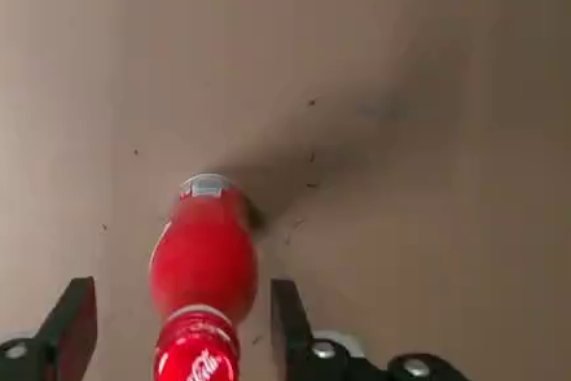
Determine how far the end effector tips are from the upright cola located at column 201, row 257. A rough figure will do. about 0.06 m
